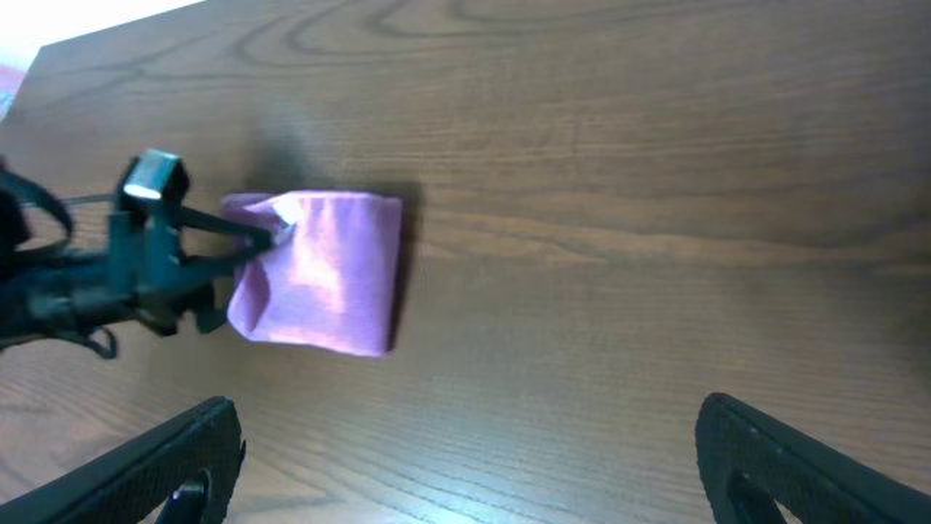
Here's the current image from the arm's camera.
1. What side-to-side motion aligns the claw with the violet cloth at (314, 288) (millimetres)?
107 left
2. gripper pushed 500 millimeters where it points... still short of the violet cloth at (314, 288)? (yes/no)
no
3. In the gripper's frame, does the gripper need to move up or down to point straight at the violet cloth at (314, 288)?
down
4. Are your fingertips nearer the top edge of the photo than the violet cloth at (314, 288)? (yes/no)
no
